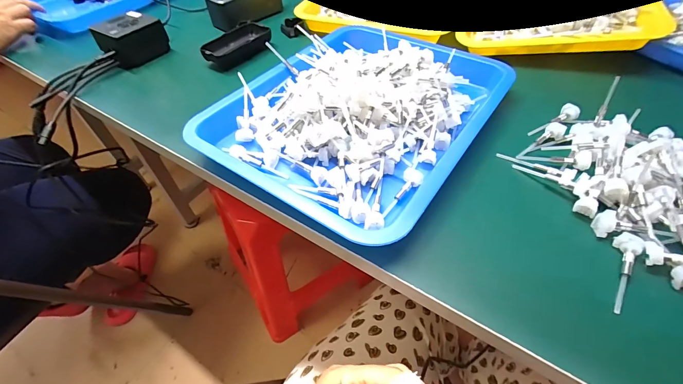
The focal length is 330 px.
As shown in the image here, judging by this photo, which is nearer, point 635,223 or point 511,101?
point 635,223

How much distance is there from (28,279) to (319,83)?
64.7 centimetres

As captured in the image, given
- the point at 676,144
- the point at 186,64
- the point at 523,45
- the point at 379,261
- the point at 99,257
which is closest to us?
the point at 379,261

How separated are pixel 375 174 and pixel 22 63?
681 mm

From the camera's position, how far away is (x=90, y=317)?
3.319 ft

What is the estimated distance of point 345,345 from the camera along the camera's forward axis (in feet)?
1.46

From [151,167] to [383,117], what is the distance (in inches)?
37.09

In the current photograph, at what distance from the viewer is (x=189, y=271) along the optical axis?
3.620ft

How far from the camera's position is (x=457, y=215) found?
0.31 meters

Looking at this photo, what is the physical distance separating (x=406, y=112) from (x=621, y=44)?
1.075 ft

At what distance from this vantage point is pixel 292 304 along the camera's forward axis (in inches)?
32.83

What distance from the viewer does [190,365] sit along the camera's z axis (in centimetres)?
91.9

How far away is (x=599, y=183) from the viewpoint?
0.959ft

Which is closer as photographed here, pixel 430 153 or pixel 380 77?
pixel 430 153

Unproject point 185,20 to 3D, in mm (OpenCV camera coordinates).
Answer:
(-284, -312, 599)

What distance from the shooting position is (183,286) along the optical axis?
3.496 ft

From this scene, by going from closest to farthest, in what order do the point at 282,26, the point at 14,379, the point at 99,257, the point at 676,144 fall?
1. the point at 676,144
2. the point at 282,26
3. the point at 99,257
4. the point at 14,379

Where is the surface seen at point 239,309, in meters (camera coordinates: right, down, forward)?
(-0.308, 0.354, 0.991)

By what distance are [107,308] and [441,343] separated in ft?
3.13

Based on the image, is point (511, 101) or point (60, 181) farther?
point (60, 181)

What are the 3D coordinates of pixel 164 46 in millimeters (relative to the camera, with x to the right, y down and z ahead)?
(-284, -233, 528)

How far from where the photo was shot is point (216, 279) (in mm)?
1073

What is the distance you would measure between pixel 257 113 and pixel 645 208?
1.254ft
